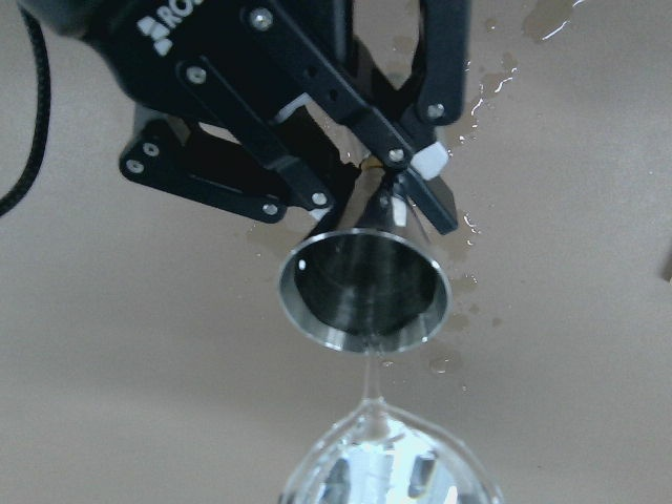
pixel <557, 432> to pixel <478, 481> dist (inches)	4
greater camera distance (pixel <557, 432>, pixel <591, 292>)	pixel <557, 432>
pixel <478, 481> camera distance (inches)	20
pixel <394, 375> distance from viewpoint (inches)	17
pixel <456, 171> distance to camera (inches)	14
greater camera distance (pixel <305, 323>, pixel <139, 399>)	pixel <139, 399>
